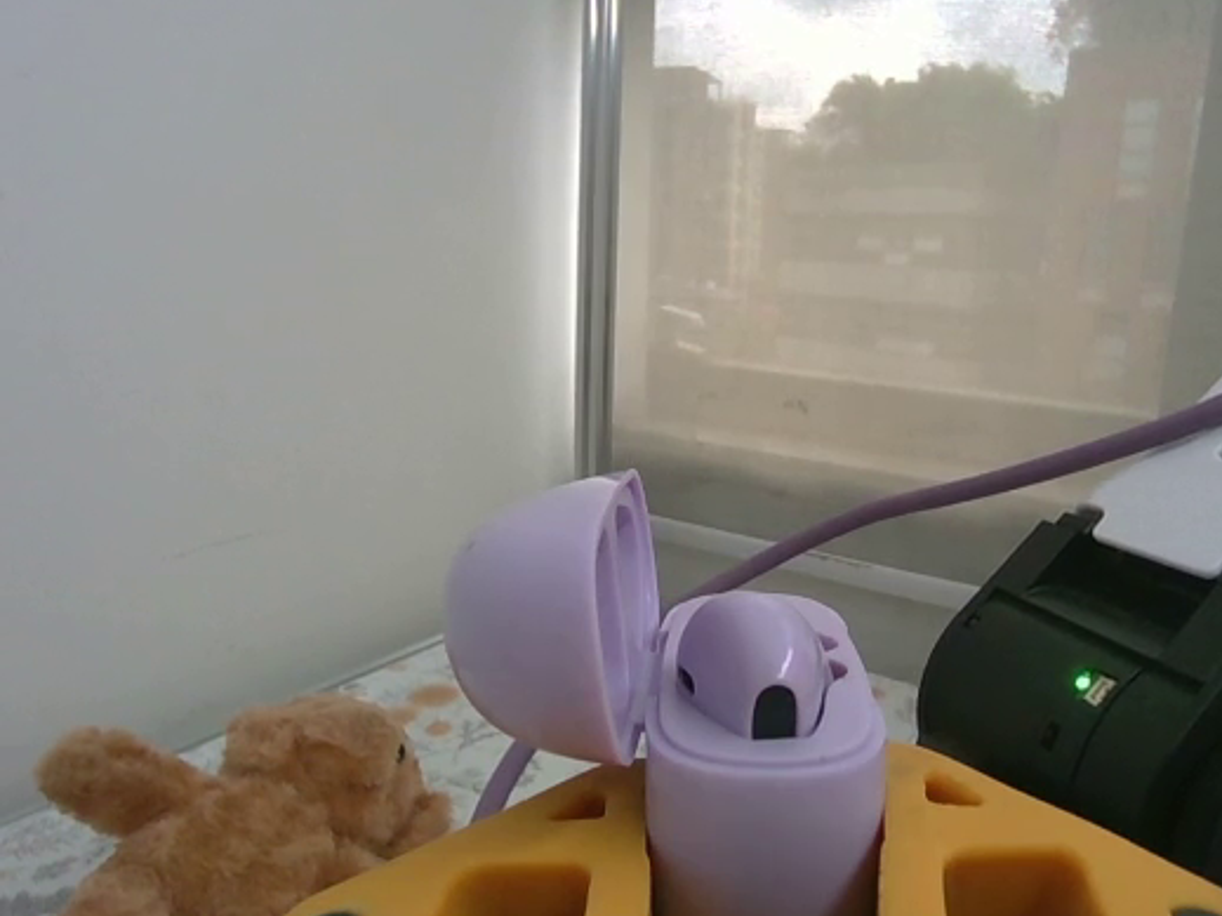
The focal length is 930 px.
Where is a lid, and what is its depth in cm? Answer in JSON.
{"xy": [552, 592], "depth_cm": 7.7}
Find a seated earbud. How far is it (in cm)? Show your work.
Pixel: (749, 667)
Edge pixels: (676, 666), (825, 666)
Size in pixels = 825 − 676 = 149 px
Real size ≈ 1.3 cm
Distance = focal length × real size / size in pixels = 930 × 1.3 / 149 = 8.1 cm
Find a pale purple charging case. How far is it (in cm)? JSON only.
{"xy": [568, 660], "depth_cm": 7.6}
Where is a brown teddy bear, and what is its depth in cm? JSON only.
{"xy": [316, 797], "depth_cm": 50.1}
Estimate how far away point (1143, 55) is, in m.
0.760
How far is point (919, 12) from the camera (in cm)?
84.3
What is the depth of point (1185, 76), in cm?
74.7
